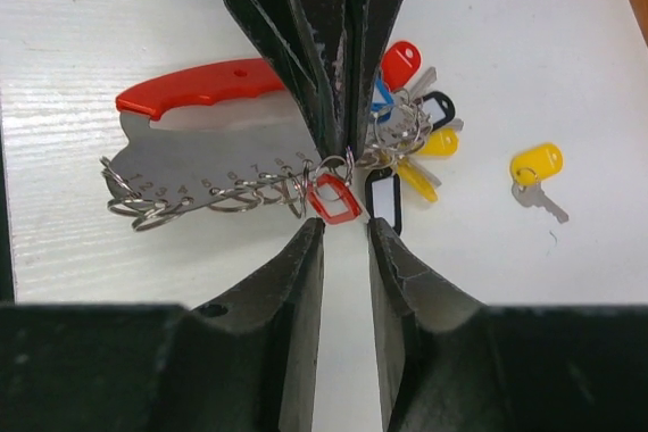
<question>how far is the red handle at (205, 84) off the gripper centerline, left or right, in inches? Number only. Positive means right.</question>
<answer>-2.7</answer>
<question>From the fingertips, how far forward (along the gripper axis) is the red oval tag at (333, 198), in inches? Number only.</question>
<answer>1.0</answer>
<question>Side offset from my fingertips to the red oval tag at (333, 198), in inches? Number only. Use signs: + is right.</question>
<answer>-0.2</answer>
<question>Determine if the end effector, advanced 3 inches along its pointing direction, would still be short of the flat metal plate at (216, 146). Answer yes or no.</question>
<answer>No</answer>
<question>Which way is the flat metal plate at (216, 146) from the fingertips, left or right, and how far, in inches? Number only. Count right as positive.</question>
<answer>-2.1</answer>
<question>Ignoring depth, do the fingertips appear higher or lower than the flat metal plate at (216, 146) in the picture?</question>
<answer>Lower</answer>
